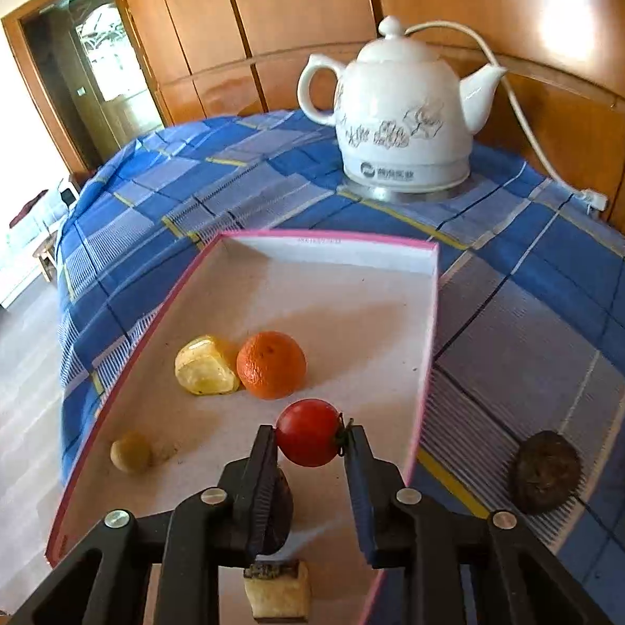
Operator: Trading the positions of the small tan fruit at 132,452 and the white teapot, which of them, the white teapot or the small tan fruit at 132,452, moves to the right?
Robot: the small tan fruit
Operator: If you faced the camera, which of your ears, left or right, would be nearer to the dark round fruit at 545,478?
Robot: left
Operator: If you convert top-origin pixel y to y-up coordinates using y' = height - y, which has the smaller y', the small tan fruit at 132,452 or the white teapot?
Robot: the small tan fruit
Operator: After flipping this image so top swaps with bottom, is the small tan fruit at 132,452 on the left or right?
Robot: left
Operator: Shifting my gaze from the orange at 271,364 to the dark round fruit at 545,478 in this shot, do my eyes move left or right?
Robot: right
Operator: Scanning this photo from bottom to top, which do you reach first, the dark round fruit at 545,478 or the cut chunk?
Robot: the cut chunk
